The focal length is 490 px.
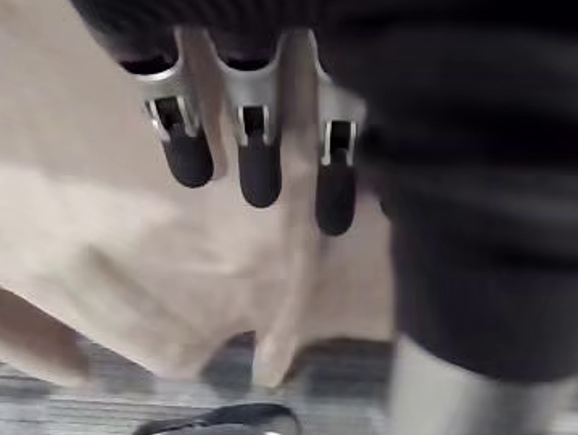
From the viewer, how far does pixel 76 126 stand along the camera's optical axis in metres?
0.150

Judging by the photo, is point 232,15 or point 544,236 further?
point 232,15

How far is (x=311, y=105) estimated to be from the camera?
0.469 ft

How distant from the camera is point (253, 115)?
138 mm

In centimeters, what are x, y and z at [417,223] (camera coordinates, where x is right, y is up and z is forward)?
(1.8, -0.1, 6.7)

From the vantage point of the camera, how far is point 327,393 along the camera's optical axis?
57.0cm

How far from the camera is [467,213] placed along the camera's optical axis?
0.061 meters

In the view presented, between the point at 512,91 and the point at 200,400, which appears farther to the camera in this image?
the point at 200,400

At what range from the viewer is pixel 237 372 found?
57.5 cm

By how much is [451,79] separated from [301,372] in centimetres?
55.9

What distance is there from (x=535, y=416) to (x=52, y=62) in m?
0.135

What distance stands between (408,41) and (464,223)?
0.90 inches

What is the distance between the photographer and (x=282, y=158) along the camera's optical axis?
160 mm

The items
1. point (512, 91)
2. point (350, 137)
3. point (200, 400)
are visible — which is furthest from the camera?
point (200, 400)

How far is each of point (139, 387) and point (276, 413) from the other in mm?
183

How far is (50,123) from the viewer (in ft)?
0.484

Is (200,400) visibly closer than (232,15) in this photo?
No

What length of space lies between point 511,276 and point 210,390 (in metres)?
0.560

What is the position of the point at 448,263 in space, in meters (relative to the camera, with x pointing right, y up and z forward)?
(0.022, -0.007, 0.067)

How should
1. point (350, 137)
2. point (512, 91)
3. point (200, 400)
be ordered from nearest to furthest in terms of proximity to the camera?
point (512, 91)
point (350, 137)
point (200, 400)

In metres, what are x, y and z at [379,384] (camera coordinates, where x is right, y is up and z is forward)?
(0.111, -0.205, 0.574)

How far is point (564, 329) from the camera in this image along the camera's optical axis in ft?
0.204

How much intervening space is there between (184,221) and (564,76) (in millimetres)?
159
